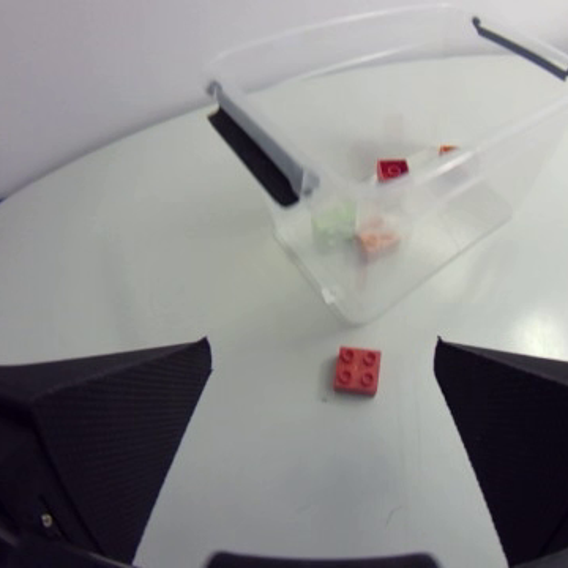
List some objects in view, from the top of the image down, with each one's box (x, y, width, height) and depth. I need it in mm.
- red toy brick: [377, 159, 32, 22]; 366 mm
- orange toy brick: [333, 347, 47, 49]; 253 mm

